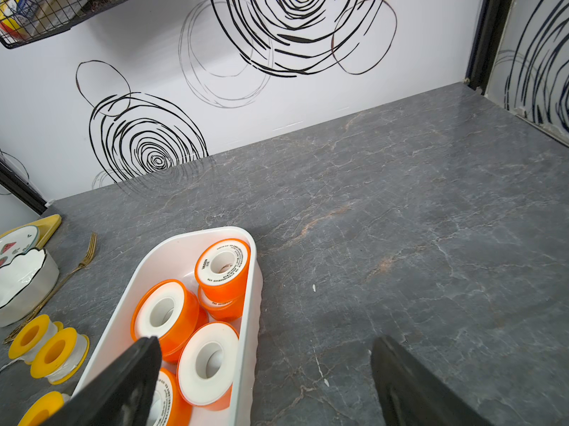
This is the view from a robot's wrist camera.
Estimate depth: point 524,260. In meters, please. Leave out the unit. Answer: 0.256
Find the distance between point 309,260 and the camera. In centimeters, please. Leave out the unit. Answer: 31.4
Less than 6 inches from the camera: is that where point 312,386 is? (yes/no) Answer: No.
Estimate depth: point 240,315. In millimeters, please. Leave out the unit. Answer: 277
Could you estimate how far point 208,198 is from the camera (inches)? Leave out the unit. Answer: 18.6
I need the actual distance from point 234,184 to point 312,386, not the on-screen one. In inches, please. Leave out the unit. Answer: 13.9
